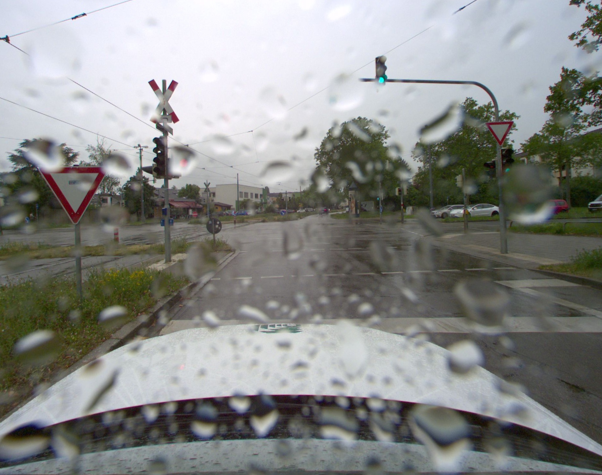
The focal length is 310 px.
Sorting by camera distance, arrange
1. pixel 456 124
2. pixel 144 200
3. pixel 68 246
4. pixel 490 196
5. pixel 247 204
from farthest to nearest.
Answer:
pixel 247 204
pixel 490 196
pixel 144 200
pixel 68 246
pixel 456 124

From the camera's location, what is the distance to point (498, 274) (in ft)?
23.9

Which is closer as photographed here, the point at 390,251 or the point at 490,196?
the point at 390,251

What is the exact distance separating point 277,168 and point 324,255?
27211 mm

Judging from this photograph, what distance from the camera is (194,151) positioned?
8802mm

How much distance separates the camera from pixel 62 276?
6.15 meters

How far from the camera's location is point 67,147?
61560mm

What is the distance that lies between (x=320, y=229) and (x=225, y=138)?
11779mm

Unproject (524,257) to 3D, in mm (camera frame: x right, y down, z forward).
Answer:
(6035, 476, 9260)

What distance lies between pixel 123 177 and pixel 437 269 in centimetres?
5179

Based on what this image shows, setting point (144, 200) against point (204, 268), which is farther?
point (144, 200)

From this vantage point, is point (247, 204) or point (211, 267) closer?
point (211, 267)

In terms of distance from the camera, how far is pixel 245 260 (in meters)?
9.16

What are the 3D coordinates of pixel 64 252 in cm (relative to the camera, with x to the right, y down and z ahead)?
(-876, 57, 1082)

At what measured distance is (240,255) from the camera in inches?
396

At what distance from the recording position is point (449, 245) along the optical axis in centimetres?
1226

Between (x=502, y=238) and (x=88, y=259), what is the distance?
15360 millimetres

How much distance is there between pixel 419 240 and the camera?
13.6 meters

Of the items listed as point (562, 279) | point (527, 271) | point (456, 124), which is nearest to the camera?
point (562, 279)

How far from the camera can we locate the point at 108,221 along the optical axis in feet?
129

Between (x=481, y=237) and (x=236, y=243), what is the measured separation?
10547mm

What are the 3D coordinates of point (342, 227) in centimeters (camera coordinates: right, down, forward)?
(264, -70, 2108)

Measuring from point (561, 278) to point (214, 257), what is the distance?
829 cm
